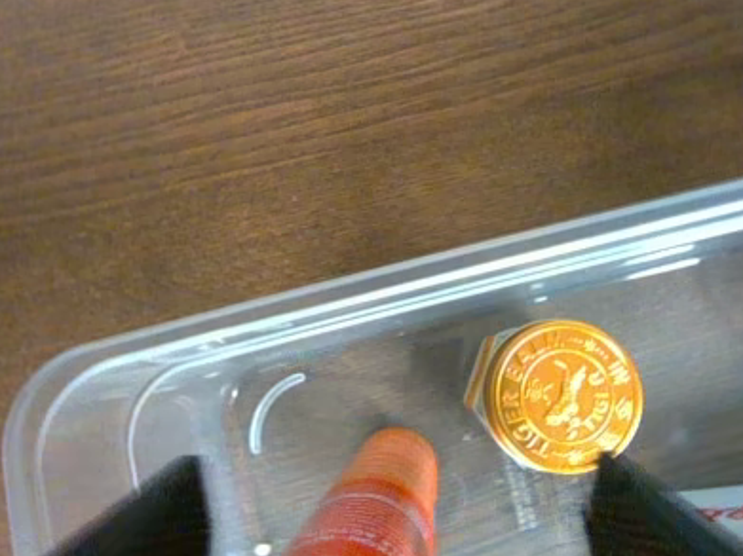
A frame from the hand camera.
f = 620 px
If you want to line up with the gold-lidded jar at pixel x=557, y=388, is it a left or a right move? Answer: right
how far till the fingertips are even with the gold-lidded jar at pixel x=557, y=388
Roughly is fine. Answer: 6cm
